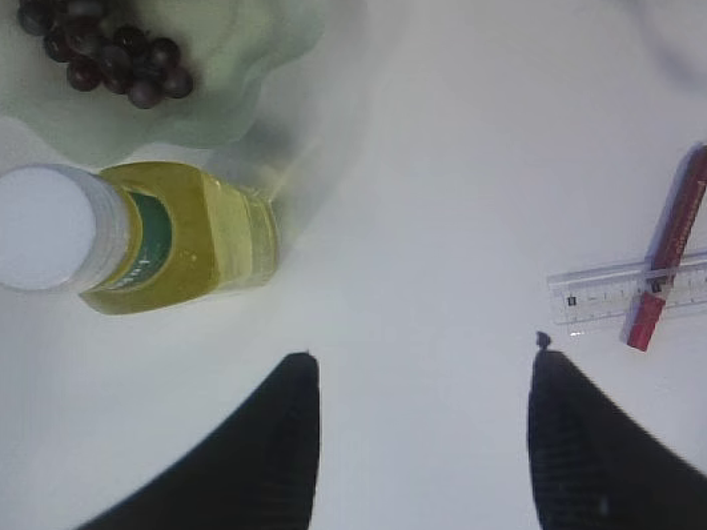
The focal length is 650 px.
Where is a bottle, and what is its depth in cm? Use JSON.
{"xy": [139, 236], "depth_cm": 22.5}
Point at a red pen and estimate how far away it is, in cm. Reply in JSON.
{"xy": [698, 172], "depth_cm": 40.0}
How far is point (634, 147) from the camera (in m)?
0.408
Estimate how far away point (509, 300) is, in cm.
40.3
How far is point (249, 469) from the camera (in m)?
0.080
